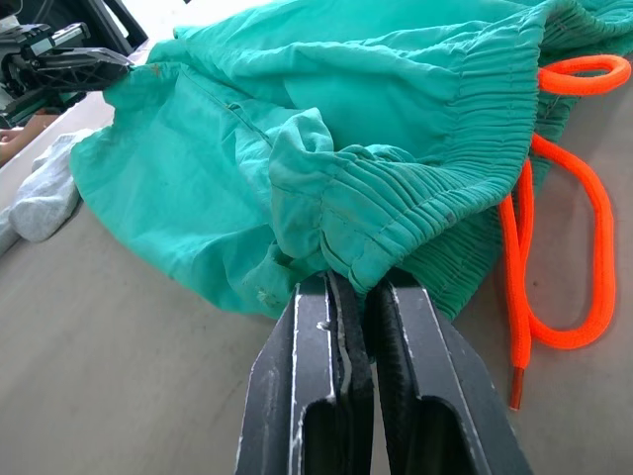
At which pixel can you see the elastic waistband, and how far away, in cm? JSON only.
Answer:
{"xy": [395, 227], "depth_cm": 8.5}

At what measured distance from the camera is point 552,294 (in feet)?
0.38

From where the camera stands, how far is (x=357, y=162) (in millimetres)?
92

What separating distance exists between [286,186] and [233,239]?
55 millimetres

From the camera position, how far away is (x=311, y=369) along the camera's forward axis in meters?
0.06

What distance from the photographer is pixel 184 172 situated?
22.1 centimetres

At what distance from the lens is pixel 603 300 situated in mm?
107

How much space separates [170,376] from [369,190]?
0.14 meters

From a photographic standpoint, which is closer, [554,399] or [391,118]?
[554,399]

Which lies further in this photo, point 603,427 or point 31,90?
point 31,90

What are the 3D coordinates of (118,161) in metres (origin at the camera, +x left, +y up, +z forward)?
(0.140, 0.053, 0.266)

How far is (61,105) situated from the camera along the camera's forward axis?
1.006 ft

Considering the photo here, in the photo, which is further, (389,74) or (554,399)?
(389,74)

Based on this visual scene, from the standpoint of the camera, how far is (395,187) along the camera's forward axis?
0.09 meters

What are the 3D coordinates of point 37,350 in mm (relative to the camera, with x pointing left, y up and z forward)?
(176, -70, 238)

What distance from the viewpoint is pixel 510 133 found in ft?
0.36

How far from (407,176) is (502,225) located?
0.04 metres
